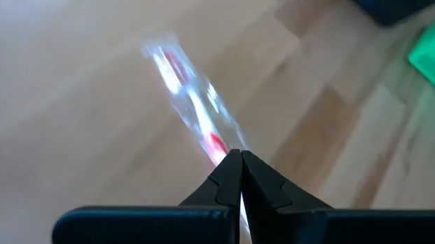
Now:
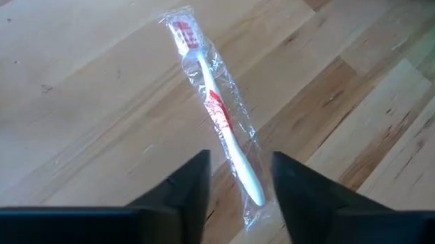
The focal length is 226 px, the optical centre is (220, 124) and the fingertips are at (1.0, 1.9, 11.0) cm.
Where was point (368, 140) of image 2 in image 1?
[364, 169]
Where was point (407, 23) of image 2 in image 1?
[378, 50]
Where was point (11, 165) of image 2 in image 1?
out of view
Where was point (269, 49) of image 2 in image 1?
[260, 79]
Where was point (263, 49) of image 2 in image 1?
[255, 78]
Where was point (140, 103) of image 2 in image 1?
[123, 149]
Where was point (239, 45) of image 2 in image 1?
[230, 75]
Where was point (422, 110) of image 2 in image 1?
[402, 135]
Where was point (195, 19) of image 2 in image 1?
[181, 49]
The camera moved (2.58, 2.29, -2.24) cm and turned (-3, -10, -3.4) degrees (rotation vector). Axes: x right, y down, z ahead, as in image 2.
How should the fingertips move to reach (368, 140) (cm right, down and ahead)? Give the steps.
Same point in image 1: (364, 169)
Lens distortion: small
With the camera's turn undone = (364, 169) rotated by (3, 10, 3.4) degrees = (422, 173)
Shift in x = 422 - 368 = 54 px
Pixels from centre = 422 - 220 = 202 px
Depth = (focal length · move right - pixels from centre · move ahead) / shift = (226 · 2.58 - 202 · (-2.24)) / 54 = (583.08 - (-452.48)) / 54 = 1035.56 / 54 = 19.2 cm
Right of the camera ≈ 12.7 cm
Down from the camera ≈ 1.4 cm
From the fingertips = (right, down, depth) - fingertips = (12.7, 1.4, 19.2) - (1.0, 1.9, 11.0) = (11.7, -0.5, 8.2) cm
Between the fingers? no
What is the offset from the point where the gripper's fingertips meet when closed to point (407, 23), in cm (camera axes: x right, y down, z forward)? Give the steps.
Same point in image 1: (378, 50)
Lens distortion: small
With the camera's turn undone = (378, 50) rotated by (3, 10, 3.4) degrees = (456, 36)
Shift in x = 456 - 407 = 49 px
Pixels from centre = 456 - 220 = 236 px
Depth = (focal length · move right - pixels from centre · move ahead) / shift = (226 · 2.58 - 236 · (-2.24)) / 49 = (583.08 - (-528.64)) / 49 = 1111.72 / 49 = 22.7 cm
Right of the camera ≈ 19.1 cm
Down from the camera ≈ -10.3 cm
From the fingertips = (right, down, depth) - fingertips = (19.1, -10.3, 22.7) - (1.0, 1.9, 11.0) = (18.1, -12.2, 11.7) cm
Between the fingers? no
